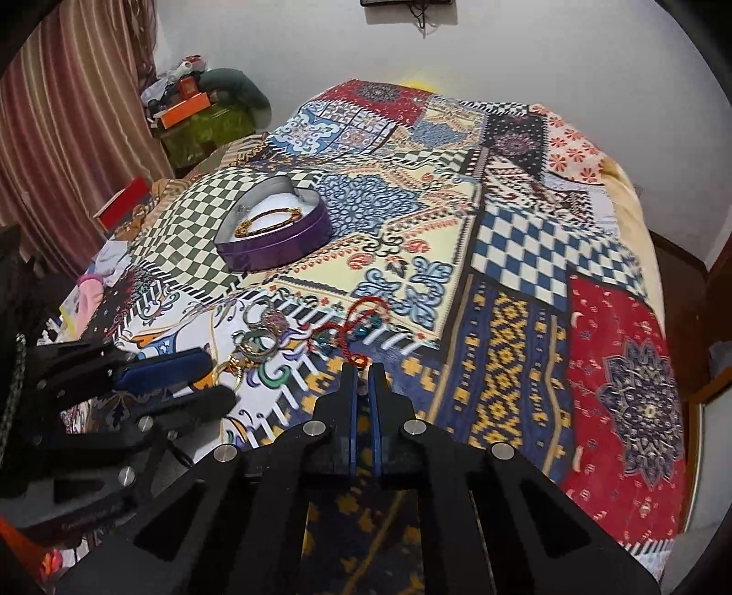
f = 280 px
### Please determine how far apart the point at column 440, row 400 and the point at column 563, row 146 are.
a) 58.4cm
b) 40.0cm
a

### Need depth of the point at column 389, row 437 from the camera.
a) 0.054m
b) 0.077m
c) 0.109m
b

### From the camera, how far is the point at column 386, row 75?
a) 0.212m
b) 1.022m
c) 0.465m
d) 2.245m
b

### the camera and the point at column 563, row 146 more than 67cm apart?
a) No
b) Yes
a

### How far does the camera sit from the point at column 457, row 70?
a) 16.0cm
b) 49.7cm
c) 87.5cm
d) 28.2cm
c

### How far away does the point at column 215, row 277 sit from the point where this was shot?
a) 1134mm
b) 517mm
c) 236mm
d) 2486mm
c

